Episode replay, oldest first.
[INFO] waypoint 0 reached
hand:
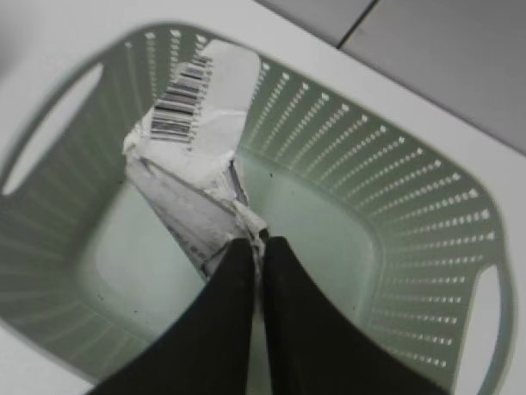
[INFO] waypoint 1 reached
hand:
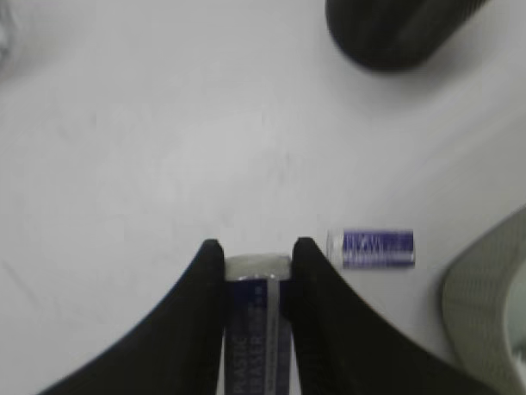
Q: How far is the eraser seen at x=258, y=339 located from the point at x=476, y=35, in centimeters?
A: 24 cm
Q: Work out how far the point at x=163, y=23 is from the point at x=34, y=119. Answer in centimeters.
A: 10 cm
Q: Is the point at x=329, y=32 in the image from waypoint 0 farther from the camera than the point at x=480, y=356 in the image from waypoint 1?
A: Yes
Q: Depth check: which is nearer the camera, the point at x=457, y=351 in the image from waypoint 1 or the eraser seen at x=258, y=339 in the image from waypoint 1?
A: The eraser seen at x=258, y=339 in the image from waypoint 1
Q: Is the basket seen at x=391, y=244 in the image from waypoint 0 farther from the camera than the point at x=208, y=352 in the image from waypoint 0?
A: Yes
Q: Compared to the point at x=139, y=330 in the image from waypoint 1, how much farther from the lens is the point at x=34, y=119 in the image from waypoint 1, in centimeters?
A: 18 cm
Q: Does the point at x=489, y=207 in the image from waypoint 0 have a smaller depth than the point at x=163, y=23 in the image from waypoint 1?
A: Yes
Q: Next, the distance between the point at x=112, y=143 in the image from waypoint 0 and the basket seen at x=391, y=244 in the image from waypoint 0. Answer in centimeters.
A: 17 cm
